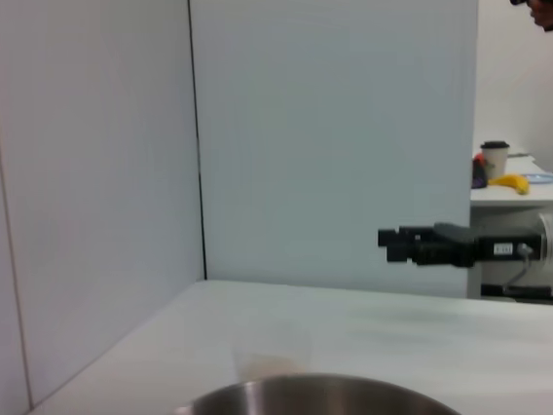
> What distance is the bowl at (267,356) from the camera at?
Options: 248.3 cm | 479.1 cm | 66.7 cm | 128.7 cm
66.7 cm
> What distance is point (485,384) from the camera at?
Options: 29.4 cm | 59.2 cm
59.2 cm
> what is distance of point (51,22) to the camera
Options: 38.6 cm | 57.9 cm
57.9 cm
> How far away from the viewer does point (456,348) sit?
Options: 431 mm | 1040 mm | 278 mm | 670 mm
670 mm
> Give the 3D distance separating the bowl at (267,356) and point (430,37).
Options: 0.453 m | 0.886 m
0.453 m
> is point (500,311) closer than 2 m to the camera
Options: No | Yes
Yes
